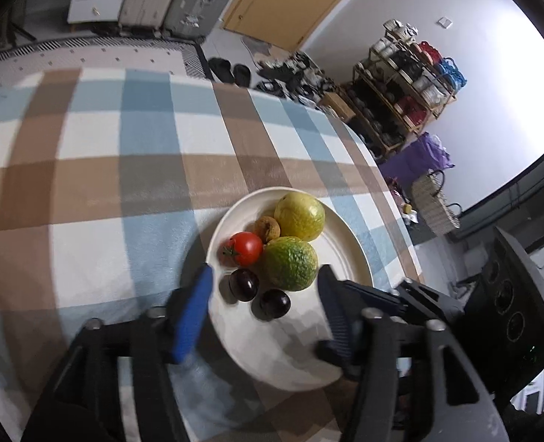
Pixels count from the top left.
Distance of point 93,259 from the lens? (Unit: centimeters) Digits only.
12.9
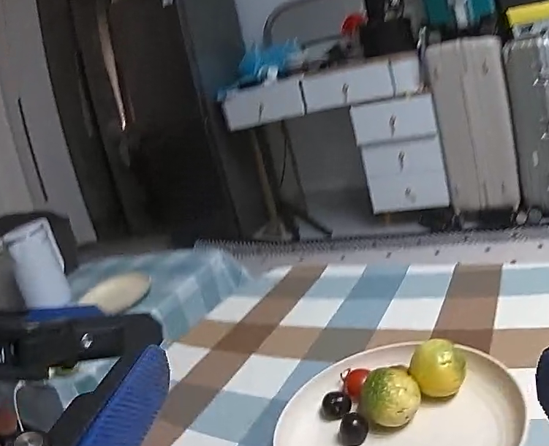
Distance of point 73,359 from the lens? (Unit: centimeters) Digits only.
16.3
